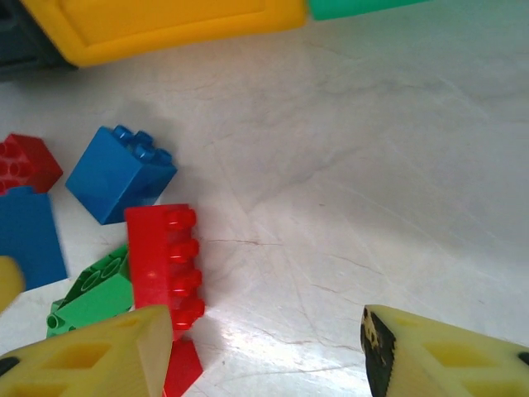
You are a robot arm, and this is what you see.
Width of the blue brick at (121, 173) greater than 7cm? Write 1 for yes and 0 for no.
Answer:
0
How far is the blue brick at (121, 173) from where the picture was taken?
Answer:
0.155m.
